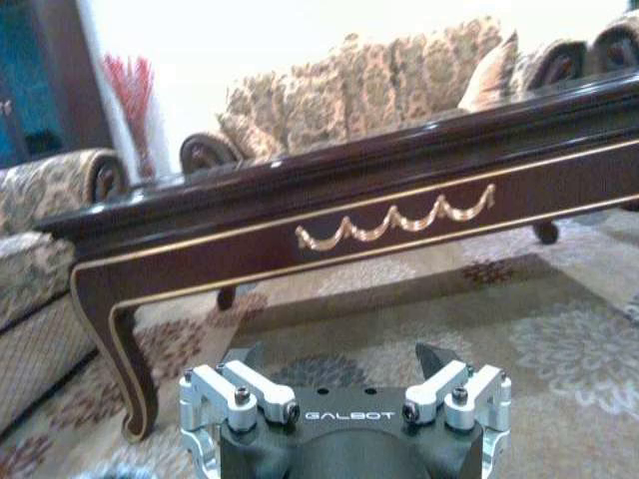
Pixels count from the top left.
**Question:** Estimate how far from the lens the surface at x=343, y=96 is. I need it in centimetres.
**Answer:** 233 centimetres

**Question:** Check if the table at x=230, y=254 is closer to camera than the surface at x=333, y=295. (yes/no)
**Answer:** yes

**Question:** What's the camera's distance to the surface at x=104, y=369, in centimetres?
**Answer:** 129 centimetres

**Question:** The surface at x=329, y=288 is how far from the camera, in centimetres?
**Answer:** 151 centimetres

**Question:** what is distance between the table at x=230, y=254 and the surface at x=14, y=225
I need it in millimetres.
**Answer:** 1266 millimetres

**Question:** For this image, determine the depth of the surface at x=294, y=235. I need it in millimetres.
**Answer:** 772 millimetres

